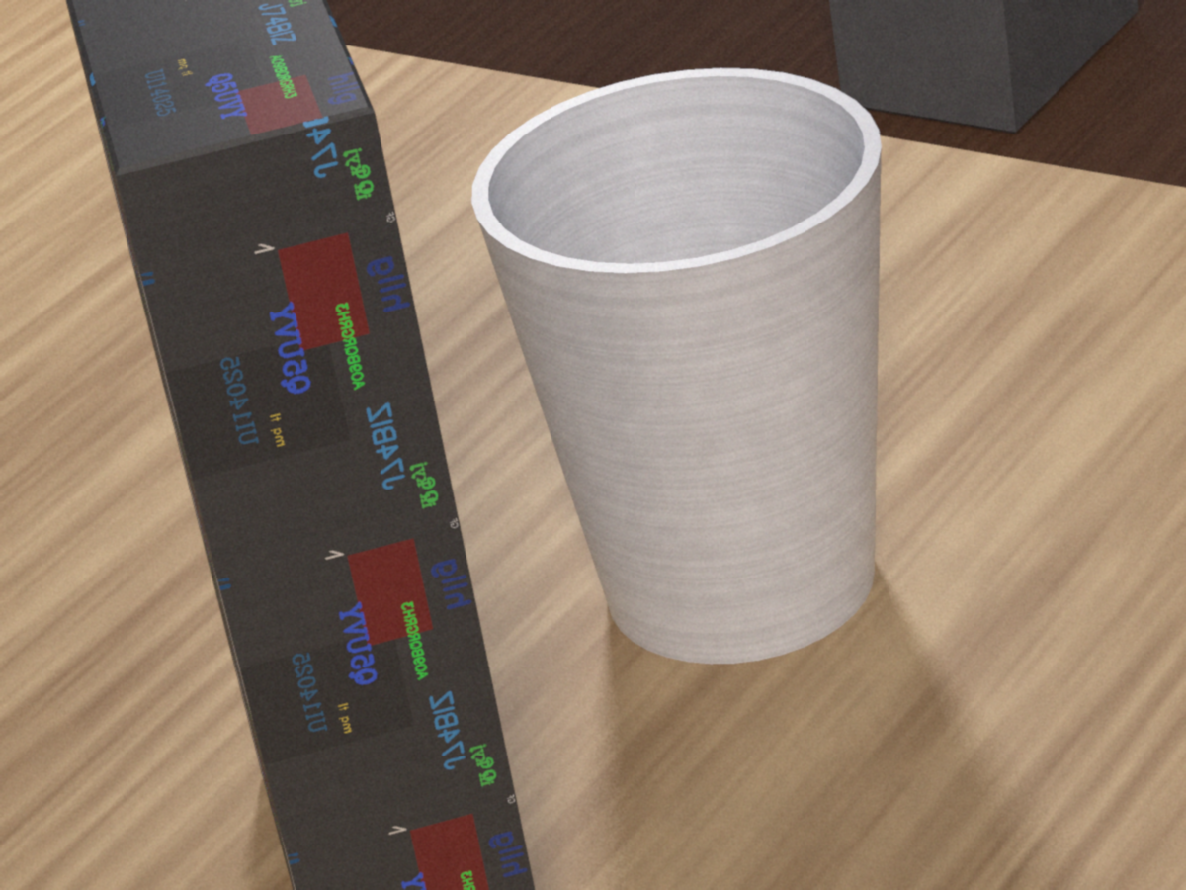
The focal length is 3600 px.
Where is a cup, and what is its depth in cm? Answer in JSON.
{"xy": [705, 355], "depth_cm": 64.2}
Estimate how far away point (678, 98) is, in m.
0.693
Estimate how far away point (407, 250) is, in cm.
84.6
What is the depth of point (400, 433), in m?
0.551
